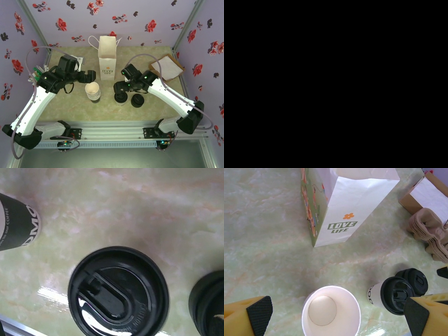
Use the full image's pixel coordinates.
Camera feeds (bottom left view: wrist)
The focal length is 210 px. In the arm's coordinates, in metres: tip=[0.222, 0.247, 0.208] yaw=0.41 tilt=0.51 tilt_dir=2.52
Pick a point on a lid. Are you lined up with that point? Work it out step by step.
Lid: at (118, 304)
Spot straight below the gripper: (131, 291)
Gap right in the picture ≈ -0.011 m
Gap up in the picture ≈ -0.010 m
Picture right, in the arm's axes = (cos(yaw), sin(yaw)) = (cos(0.41), sin(0.41)) = (0.917, 0.399)
Picture up, in the arm's axes = (-sin(yaw), cos(yaw)) = (-0.399, 0.917)
Move = gap right × picture right + gap up × picture up = -0.011 × (0.917, 0.399) + (-0.010) × (-0.399, 0.917) = (-0.006, -0.014) m
Target = tip + move = (0.222, 0.247) + (-0.006, -0.014) = (0.216, 0.233) m
Distance to move = √((-0.006)² + (-0.014)²) = 0.015 m
Lined up (within 0.02 m)? 0.015 < 0.02, so yes
